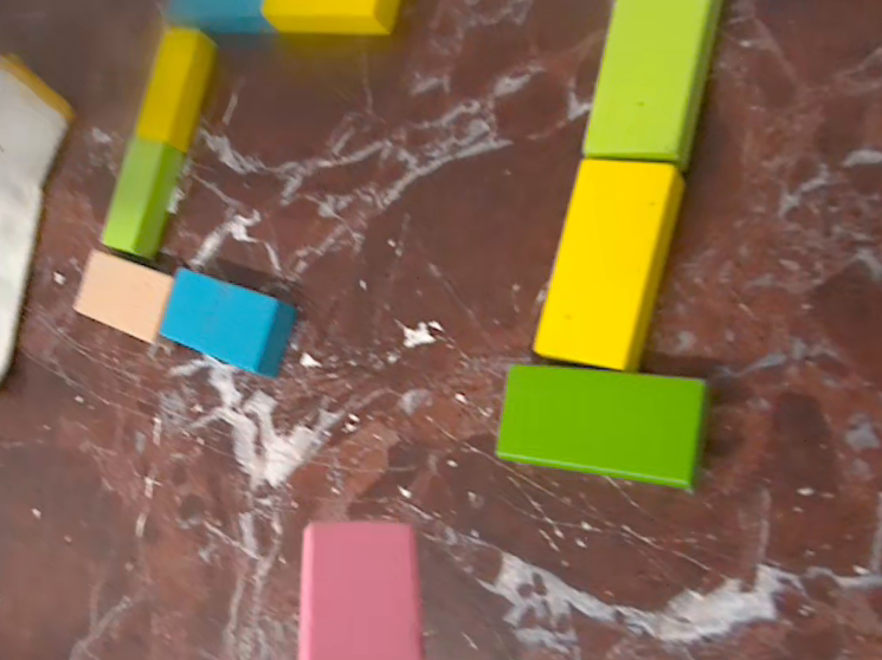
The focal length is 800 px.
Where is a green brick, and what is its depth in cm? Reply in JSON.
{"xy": [591, 421], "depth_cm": 24.5}
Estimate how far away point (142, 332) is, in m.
0.358
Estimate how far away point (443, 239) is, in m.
0.298
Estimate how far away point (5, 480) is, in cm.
42.0
